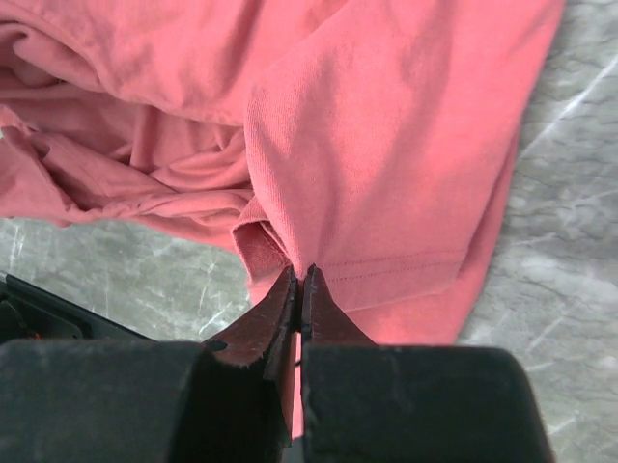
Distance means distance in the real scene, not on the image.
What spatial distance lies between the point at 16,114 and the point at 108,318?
0.195 m

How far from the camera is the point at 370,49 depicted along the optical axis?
16.3 centimetres

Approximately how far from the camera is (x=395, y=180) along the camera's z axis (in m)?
0.175

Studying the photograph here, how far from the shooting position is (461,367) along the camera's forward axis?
0.033m

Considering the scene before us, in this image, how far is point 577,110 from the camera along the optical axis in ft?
0.589

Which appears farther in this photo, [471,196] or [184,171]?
[184,171]

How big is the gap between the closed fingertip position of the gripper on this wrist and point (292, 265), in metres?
0.008

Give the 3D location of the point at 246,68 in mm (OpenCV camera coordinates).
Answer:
(-40, -93, 218)

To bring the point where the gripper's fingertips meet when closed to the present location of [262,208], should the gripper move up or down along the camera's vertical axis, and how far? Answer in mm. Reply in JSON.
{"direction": "up", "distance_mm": 27}

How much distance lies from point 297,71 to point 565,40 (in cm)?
12.7

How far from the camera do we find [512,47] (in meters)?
0.169

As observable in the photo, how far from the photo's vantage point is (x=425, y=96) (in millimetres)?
174

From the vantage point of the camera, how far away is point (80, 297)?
366 mm

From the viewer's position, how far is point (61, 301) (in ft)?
1.237

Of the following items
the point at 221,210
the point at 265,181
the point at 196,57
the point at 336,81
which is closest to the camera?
the point at 265,181

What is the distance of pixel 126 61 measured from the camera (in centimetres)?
22.4

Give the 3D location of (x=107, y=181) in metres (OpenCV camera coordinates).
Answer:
(-0.146, -0.034, 0.263)

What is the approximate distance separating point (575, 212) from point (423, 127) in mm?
93

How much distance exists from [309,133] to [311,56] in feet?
0.103

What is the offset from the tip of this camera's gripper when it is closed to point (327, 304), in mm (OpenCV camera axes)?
(8, 2, -45)

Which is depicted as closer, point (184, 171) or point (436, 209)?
point (436, 209)

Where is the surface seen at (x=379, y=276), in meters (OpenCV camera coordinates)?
(0.028, 0.021, 0.173)

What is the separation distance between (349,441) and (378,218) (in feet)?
0.477

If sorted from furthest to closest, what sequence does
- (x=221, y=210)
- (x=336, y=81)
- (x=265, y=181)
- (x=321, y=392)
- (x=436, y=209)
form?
1. (x=221, y=210)
2. (x=436, y=209)
3. (x=336, y=81)
4. (x=265, y=181)
5. (x=321, y=392)

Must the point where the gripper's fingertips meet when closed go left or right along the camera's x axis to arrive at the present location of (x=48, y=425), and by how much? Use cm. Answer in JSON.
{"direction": "left", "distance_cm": 1.6}

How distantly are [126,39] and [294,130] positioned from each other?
151mm
